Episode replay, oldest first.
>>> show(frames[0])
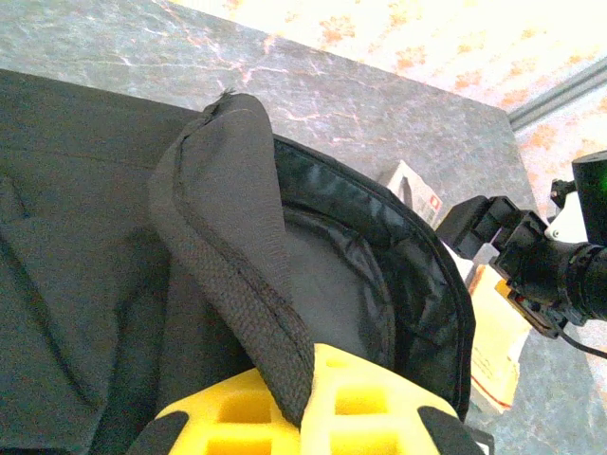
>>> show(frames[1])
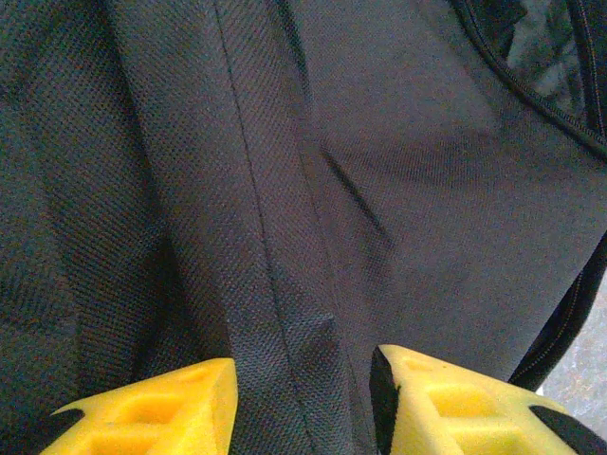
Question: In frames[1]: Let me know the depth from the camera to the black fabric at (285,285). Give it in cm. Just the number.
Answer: 8.7

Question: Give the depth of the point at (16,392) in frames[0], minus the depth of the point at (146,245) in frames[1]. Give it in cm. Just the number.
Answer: 11.2

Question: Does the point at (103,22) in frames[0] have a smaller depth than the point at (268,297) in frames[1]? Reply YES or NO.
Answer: NO

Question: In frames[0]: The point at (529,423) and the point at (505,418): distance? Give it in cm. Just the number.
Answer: 5.2

